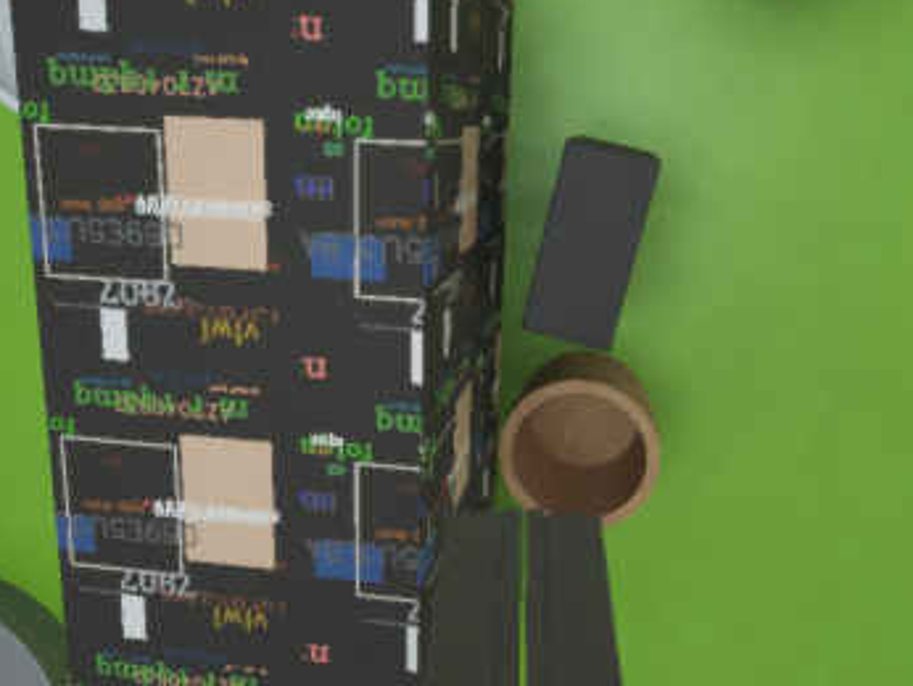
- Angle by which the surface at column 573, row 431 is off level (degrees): 0°
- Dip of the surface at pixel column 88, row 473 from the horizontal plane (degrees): 0°
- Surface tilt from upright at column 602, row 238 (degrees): 90°
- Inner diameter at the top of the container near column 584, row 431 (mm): 46mm
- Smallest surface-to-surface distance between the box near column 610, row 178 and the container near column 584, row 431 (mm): 20mm
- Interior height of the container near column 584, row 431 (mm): 42mm
